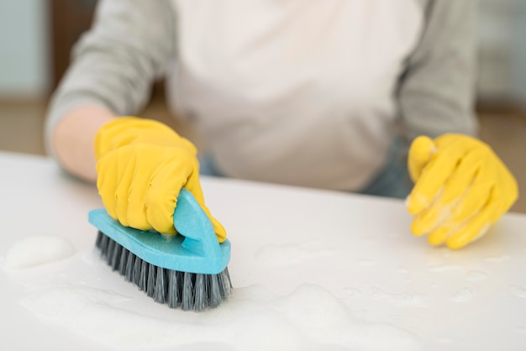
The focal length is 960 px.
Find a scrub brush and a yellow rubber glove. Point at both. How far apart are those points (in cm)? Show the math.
Scrub brush: pixel (169, 257), depth ≈ 87.4 cm
Yellow rubber glove: pixel (145, 174), depth ≈ 95.1 cm
Difference across the image ≈ 8.2 cm
Depth difference = 95.1 - 87.4 = 7.7 cm
Total distance = sqrt(difference across the image^2 + depth difference^2) = sqrt(8.2^2 + 7.7^2) = 11.2 cm
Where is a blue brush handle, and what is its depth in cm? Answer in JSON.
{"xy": [172, 247], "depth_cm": 89.1}
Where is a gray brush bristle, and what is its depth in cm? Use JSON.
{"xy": [165, 280], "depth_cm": 89.1}
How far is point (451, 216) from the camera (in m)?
1.071
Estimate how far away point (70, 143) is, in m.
1.259
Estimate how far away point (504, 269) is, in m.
1.007
